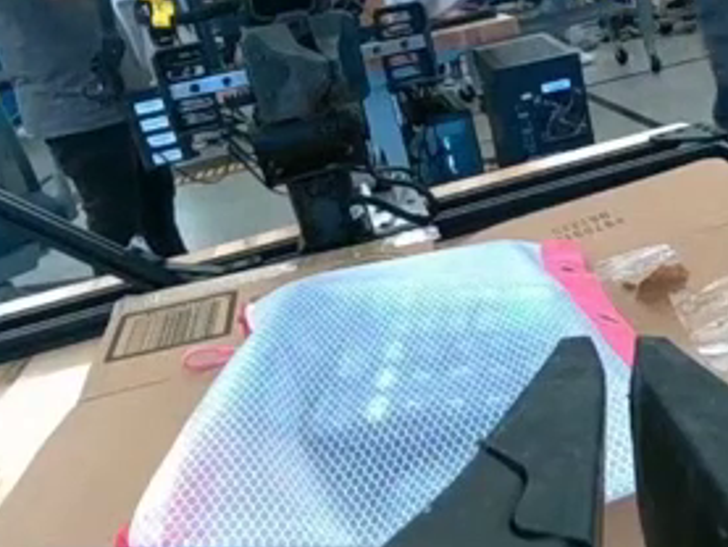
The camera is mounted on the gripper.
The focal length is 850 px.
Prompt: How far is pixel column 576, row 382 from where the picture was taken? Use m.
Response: About 0.09 m

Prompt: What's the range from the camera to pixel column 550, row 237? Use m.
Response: About 0.65 m

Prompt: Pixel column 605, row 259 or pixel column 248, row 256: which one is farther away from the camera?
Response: Pixel column 248, row 256

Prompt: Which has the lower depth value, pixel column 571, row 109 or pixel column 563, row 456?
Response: Pixel column 563, row 456

